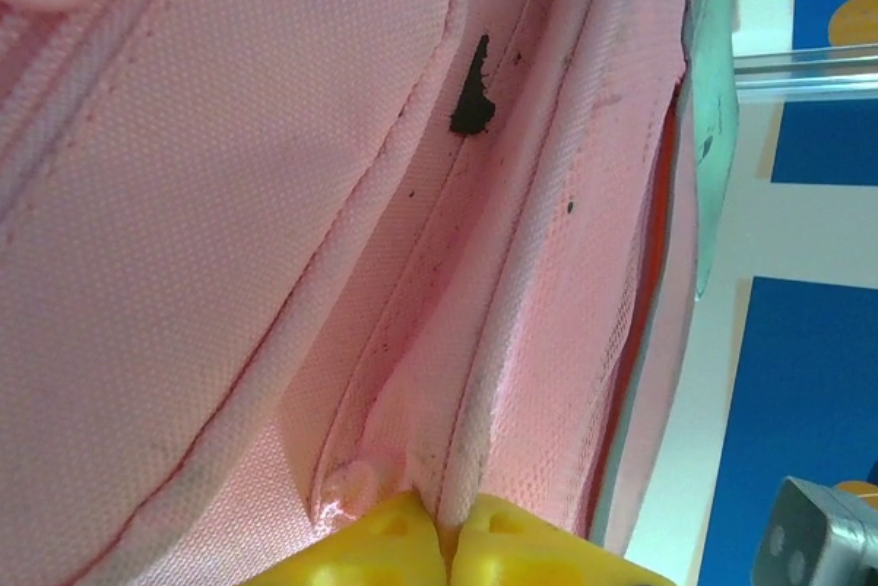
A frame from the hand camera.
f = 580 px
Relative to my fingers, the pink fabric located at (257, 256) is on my left.
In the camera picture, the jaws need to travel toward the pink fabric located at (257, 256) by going up.
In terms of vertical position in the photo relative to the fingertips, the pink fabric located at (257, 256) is further up.
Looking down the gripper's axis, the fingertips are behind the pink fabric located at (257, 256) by 0.5 centimetres.
